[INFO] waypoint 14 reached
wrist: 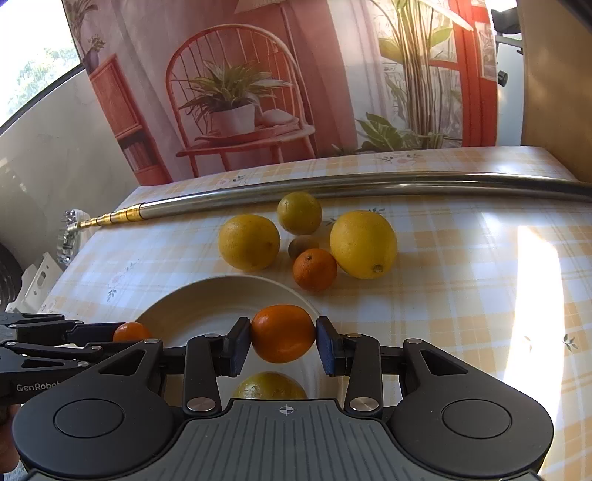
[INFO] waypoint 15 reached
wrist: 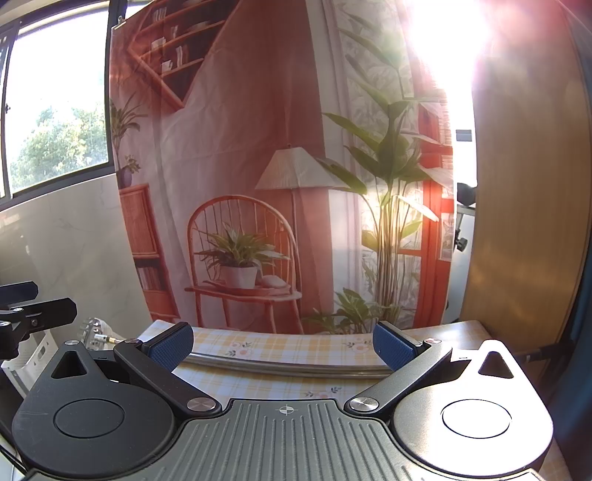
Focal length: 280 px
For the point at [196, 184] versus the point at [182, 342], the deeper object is the point at [196, 184].
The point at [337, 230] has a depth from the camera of 82.4 centimeters.
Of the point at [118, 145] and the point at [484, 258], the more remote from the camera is the point at [118, 145].
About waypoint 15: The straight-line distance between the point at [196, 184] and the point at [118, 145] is 43.4 centimeters.
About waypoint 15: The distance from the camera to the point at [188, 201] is 91.8 centimeters.
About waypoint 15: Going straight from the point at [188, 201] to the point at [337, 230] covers 52.0 centimeters.
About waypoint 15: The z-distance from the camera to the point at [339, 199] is 78.7 centimeters.
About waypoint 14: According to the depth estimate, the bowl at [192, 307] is 24.1 centimeters from the camera.
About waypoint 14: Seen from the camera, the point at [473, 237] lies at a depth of 22.9 centimeters.
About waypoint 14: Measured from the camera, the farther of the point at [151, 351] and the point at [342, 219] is the point at [342, 219].
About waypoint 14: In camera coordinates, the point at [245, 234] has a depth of 24.6 centimeters.
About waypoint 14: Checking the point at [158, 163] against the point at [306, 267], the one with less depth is the point at [306, 267].
